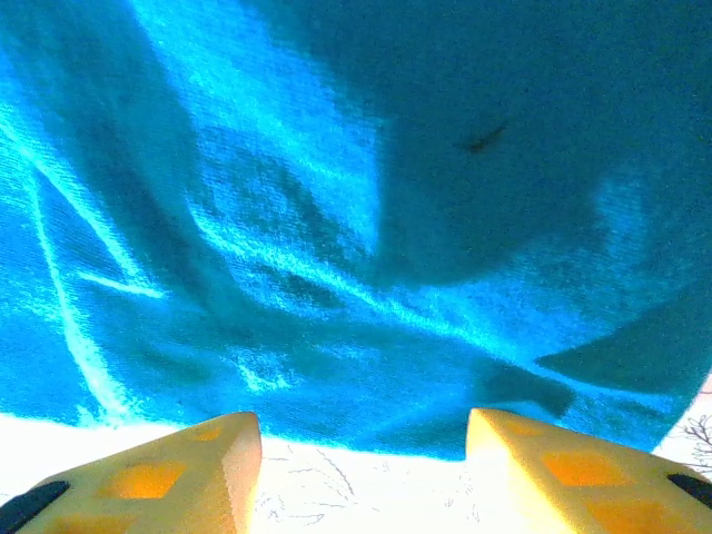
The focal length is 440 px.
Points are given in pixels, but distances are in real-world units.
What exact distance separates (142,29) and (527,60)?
62mm

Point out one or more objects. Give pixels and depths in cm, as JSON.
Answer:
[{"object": "inside-out t-shirt", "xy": [334, 167], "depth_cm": 7.8}]

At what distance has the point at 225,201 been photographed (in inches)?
3.30

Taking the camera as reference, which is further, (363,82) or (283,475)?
(283,475)

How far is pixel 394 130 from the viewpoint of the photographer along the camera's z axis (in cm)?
7.3

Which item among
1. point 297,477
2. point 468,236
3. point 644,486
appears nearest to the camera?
point 644,486

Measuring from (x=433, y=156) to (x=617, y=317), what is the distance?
0.051m

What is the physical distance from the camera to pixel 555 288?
0.085m

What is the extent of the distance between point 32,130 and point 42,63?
1.2 centimetres

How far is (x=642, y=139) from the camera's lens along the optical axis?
0.229 feet

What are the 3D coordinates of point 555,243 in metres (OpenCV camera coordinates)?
(0.037, -0.004, 0.081)

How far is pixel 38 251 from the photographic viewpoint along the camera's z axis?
0.325ft

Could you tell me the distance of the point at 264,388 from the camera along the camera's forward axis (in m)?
0.113

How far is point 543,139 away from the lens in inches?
2.85

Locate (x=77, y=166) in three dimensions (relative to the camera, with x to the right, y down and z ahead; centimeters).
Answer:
(-5.5, -1.9, 8.4)

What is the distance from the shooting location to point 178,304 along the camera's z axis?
0.329 feet

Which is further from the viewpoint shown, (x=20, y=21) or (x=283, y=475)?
(x=283, y=475)
